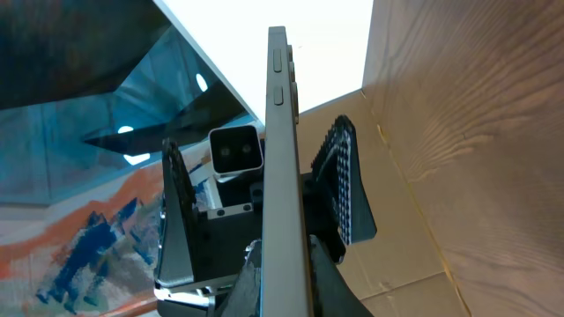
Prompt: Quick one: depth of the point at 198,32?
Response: About 547 millimetres.

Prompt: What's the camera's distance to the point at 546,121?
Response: About 279 millimetres.

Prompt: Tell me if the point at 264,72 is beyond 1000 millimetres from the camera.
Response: No.

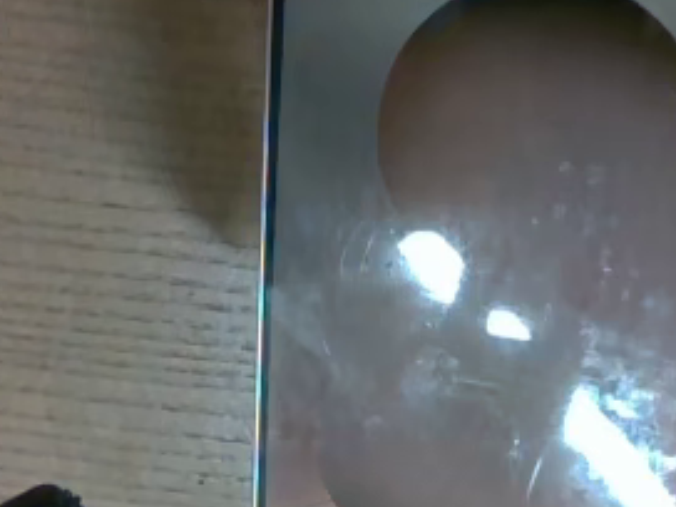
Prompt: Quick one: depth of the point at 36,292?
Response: About 146 millimetres.

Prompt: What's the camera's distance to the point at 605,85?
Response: About 103 millimetres.

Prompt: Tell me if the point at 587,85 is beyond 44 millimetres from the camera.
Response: Yes.

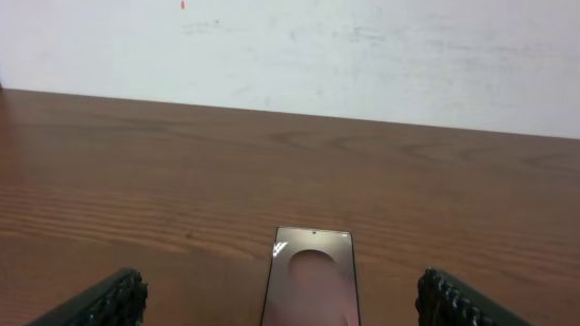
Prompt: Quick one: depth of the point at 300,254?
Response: About 316 millimetres.

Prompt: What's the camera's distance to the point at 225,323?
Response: About 260 millimetres.

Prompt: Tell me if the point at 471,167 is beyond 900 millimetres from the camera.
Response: No.

